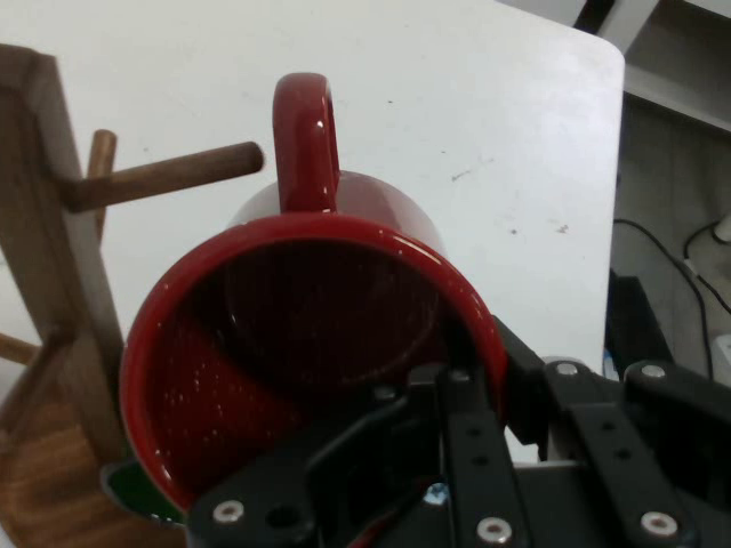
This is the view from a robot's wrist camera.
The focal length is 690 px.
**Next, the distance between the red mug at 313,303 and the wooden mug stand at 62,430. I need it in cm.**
I'd say 24.1cm.

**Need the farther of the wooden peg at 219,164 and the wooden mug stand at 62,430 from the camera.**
The wooden mug stand is the more distant one.

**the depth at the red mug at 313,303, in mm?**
Its depth is about 221mm.

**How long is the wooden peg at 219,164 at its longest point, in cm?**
Approximately 5.7cm.

